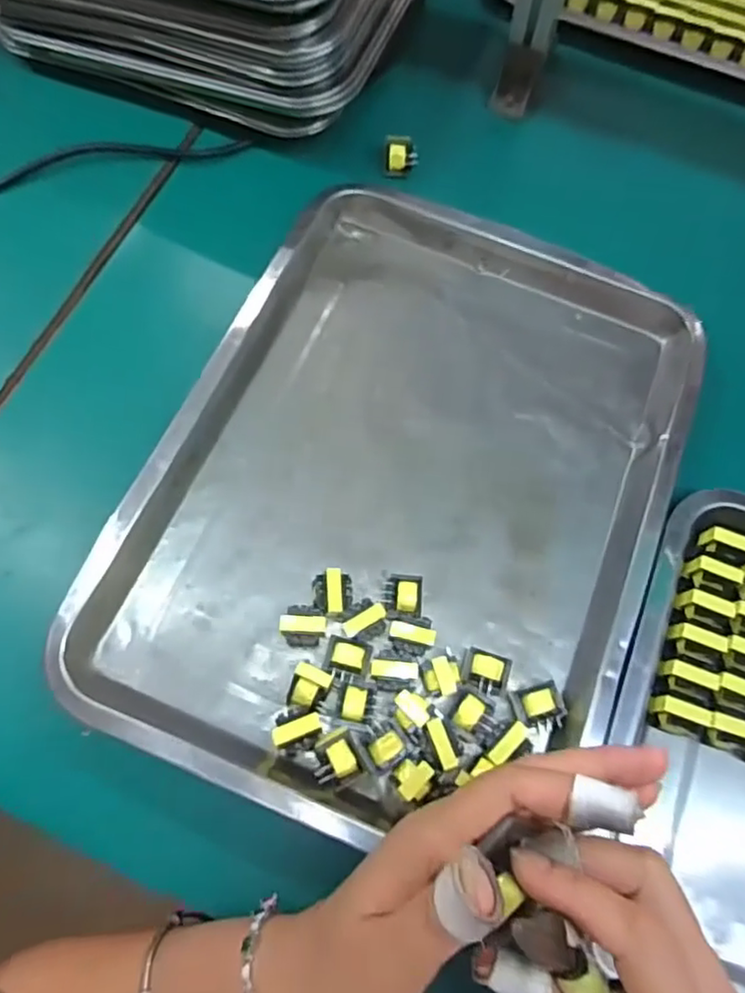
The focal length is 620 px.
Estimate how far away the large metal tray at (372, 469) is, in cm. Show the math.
Edge pixels: (526, 235), (267, 808)
Physical span ≈ 37.4 cm
Apparent span = sqrt((526 - 267)^2 + (808 - 235)^2) = 629 px
Depth = focal length * physical span / apparent span = 620 * 37.4 / 629 = 36.9 cm
